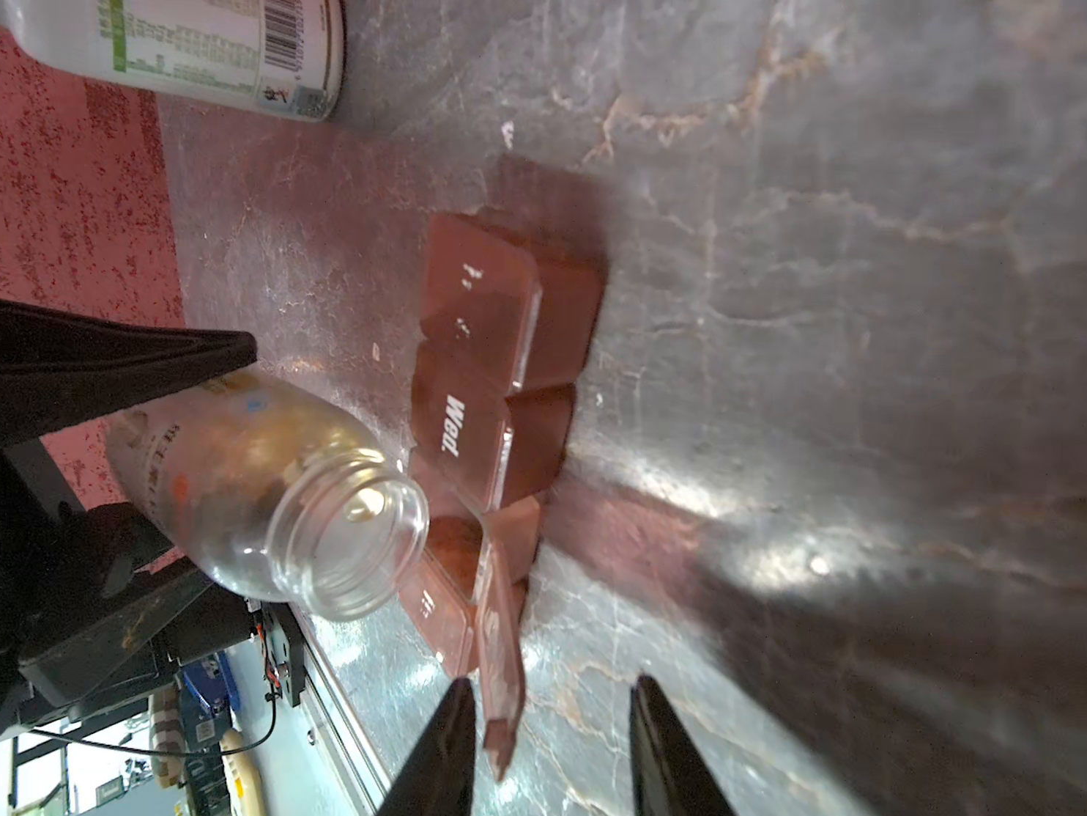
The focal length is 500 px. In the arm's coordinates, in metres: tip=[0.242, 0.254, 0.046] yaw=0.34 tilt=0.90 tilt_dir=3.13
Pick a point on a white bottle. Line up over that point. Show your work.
White bottle: at (238, 53)
Spot straight below the gripper: (647, 639)
Gap right in the picture ≈ -0.136 m
Gap up in the picture ≈ 0.148 m
Picture right, in the arm's axes = (cos(yaw), sin(yaw)) = (cos(0.34), sin(0.34)) = (0.943, 0.333)
Picture up, in the arm's axes = (-sin(yaw), cos(yaw)) = (-0.333, 0.943)
Move = gap right × picture right + gap up × picture up = -0.136 × (0.943, 0.333) + 0.148 × (-0.333, 0.943) = (-0.178, 0.094) m
New position = tip + move = (0.242, 0.254) + (-0.178, 0.094) = (0.064, 0.348) m
Length of the move = √((-0.178)² + 0.094²) = 0.201 m
Already lined up (within 0.02 m)? 0.201 ≥ 0.02, so no
